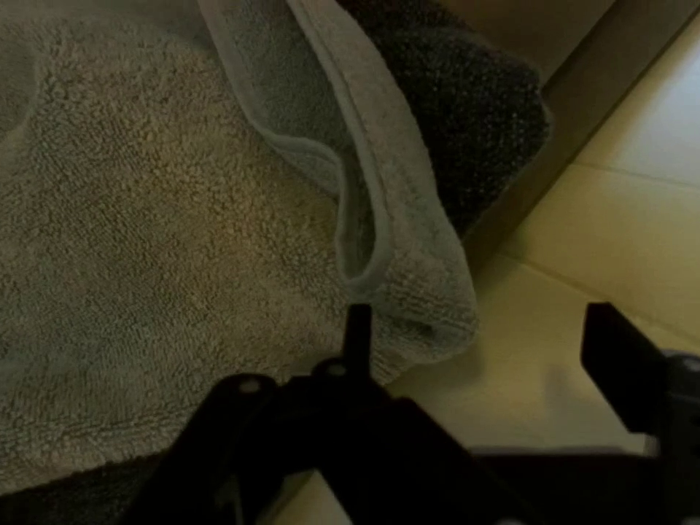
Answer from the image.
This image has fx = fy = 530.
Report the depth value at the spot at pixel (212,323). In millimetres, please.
214
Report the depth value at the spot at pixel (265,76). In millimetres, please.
216
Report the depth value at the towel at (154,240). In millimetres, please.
215
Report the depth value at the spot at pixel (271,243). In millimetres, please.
209
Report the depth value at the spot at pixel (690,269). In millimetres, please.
303
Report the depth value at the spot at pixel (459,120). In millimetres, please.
231
